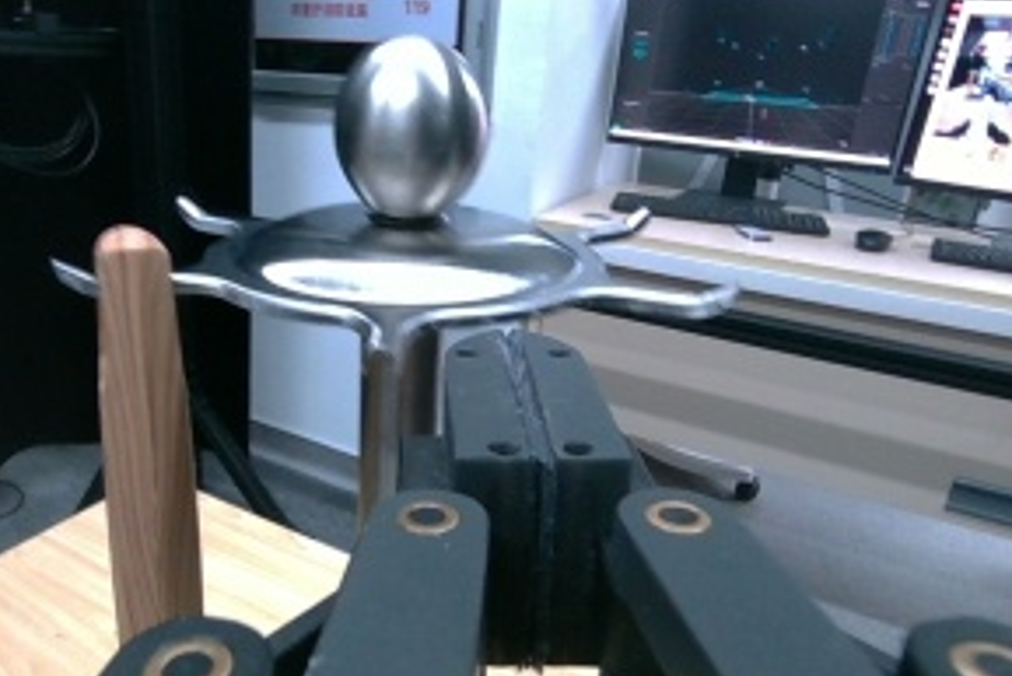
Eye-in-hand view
Operator: How far is the metal ball from me, looking through this camera? I need it in cm. Number only.
Robot: 14
Operator: Ranking the desk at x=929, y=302 and the wooden handle by distance from the camera, which comes out farther?
Robot: desk
Operator: Would the metal ball make it through a 2 centimetres-wide passage?
Robot: no
